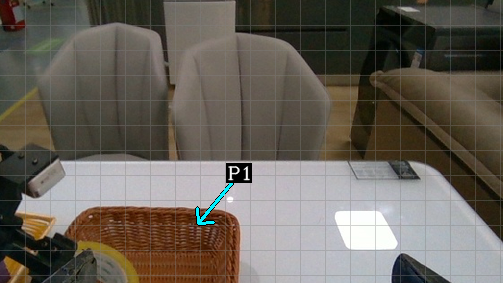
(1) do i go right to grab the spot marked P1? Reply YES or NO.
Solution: NO.
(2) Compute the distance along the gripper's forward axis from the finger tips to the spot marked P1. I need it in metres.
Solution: 0.359 m.
